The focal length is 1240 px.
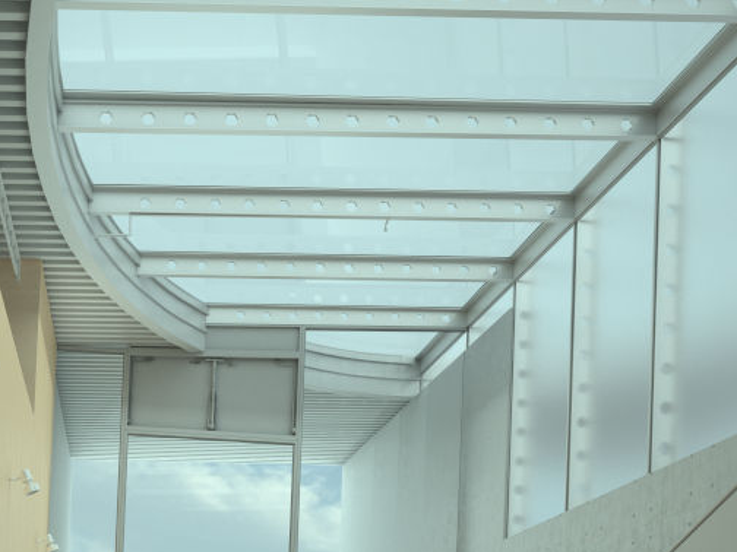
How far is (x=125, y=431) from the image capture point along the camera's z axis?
1404cm

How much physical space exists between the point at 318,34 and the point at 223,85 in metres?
0.93

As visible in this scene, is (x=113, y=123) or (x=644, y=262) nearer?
(x=113, y=123)

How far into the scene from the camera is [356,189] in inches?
460

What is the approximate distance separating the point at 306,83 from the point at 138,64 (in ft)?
4.01

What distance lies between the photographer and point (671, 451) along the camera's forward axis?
30.5 ft

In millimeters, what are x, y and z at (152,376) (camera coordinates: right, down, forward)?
(-2433, 1064, 14398)

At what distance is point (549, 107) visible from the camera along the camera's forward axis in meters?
10.4

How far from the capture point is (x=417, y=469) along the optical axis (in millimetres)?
14602

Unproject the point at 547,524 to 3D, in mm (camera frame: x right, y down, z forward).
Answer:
(1670, 2215, 11523)

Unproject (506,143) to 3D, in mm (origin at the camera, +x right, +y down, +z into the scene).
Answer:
(1082, -976, 10990)

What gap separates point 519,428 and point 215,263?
11.4ft

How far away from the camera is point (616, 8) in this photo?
343 inches

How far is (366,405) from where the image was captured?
14.7 m

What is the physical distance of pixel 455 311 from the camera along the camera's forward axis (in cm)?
1530

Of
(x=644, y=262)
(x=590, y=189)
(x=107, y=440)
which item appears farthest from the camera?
(x=107, y=440)

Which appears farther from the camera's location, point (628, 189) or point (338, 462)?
point (338, 462)

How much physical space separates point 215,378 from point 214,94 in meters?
5.28

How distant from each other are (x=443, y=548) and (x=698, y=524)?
30.8 feet

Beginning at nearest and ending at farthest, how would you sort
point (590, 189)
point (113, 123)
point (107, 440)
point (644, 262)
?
point (113, 123) → point (644, 262) → point (590, 189) → point (107, 440)

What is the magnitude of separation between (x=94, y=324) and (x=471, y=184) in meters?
4.33

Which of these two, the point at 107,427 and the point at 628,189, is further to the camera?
the point at 107,427

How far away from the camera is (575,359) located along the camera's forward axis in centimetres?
1157
